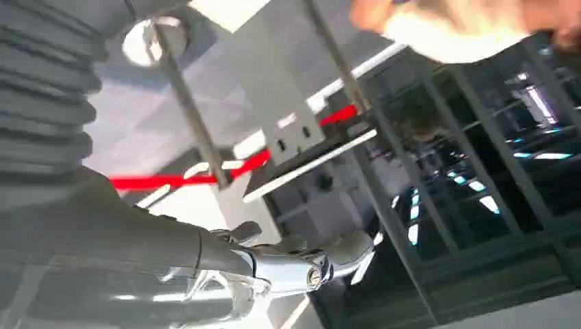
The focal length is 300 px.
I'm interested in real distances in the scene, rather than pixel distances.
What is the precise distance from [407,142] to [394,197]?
2.158 ft

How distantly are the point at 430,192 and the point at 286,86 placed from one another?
2835mm

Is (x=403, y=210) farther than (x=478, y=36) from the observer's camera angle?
Yes

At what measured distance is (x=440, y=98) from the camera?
3320 mm

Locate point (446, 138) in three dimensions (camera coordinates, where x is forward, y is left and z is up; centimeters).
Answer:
(332.7, -175.3, 31.9)

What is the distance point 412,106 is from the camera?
3436 mm

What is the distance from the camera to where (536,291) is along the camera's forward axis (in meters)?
2.761

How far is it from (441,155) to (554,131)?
1042 mm

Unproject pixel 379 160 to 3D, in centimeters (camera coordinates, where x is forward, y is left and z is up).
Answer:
(353.2, -105.2, 7.5)

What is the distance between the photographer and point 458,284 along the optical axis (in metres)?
3.034

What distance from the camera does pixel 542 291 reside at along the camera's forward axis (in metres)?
2.746

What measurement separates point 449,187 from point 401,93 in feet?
3.922

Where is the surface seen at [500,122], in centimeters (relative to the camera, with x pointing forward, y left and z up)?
(310.9, -222.0, 47.4)

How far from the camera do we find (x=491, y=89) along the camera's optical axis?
312.7cm

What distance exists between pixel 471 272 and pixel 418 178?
109.2cm

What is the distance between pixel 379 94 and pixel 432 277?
6.980 feet

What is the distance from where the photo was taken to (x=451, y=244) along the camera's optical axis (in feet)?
10.311

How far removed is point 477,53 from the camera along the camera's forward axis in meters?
0.664

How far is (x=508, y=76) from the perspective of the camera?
3087mm

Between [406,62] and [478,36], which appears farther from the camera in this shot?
[406,62]
